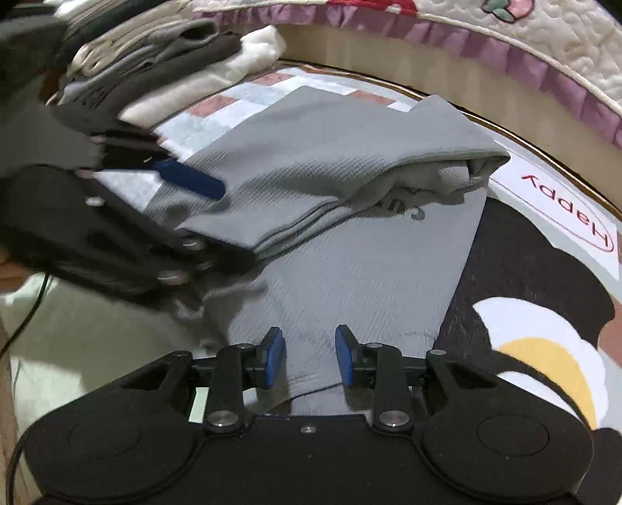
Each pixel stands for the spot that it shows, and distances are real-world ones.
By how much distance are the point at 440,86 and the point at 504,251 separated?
1.024 feet

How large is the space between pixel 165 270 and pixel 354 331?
97 millimetres

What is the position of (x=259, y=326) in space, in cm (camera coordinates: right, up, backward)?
(-2.7, -3.2, -15.6)

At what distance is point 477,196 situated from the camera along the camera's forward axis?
215mm

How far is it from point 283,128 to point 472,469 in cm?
30.8

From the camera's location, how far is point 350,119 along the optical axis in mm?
274

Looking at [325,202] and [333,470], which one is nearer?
[333,470]

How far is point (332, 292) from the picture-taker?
17.5 centimetres

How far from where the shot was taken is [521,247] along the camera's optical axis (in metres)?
0.20

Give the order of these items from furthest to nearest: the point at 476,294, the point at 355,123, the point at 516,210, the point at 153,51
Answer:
the point at 153,51 > the point at 355,123 > the point at 516,210 > the point at 476,294

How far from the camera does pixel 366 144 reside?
0.667 feet

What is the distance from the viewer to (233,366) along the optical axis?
0.264 ft

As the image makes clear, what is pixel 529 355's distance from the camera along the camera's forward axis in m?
0.15

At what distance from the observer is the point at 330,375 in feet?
0.44

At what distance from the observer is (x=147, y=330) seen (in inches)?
7.17

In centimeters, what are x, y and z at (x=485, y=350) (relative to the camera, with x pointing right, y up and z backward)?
(11.6, -5.5, -15.8)

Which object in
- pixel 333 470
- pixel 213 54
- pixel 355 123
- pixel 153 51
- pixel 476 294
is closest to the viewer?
pixel 333 470

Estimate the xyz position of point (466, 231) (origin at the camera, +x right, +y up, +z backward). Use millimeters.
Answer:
(122, 28, -197)

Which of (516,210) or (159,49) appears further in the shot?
(159,49)

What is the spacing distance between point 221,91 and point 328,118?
0.916ft

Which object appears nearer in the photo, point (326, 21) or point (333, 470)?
point (333, 470)

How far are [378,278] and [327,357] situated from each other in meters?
0.07

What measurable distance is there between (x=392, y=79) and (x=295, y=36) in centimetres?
23.7
